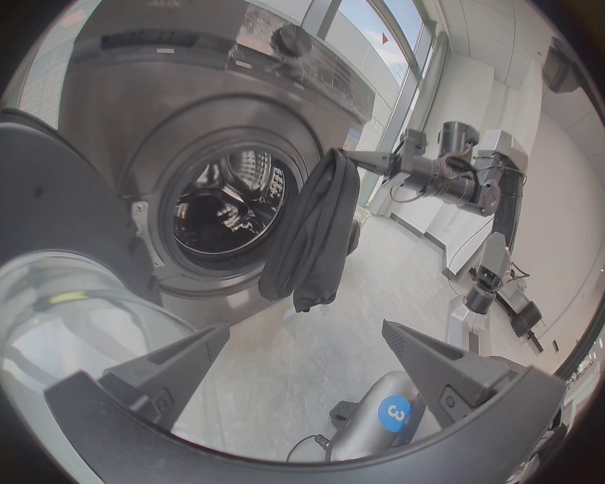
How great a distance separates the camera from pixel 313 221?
25.1 cm

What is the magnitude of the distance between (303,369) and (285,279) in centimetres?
44.7

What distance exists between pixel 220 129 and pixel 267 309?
0.658 metres

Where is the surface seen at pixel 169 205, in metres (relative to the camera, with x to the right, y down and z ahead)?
(-0.198, -0.053, 0.200)

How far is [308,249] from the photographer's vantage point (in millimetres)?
265

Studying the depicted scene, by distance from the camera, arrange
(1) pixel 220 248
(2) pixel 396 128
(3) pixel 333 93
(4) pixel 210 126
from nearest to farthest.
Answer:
(4) pixel 210 126 < (3) pixel 333 93 < (1) pixel 220 248 < (2) pixel 396 128

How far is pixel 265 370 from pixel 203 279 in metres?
0.395

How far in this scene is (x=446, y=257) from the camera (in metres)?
1.691

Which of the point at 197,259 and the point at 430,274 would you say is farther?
the point at 430,274

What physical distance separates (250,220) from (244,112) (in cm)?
51.4

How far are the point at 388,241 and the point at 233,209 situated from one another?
5.122 ft

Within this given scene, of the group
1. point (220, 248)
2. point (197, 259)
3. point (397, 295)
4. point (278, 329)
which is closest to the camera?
point (197, 259)

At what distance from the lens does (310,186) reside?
245mm

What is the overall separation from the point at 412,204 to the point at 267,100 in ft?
8.174

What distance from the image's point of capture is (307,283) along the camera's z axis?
29.2 cm

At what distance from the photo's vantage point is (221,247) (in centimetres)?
46.9

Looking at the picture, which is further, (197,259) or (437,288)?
(437,288)

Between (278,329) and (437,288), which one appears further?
(437,288)

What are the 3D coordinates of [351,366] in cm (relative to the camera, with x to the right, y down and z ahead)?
(20.0, 50.7, 55.0)

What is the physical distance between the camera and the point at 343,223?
24.5 centimetres

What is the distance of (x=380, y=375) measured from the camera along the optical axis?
0.534 m

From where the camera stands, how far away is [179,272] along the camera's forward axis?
0.277 meters

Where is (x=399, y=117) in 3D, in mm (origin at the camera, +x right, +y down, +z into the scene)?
(1114, -1424, 1417)
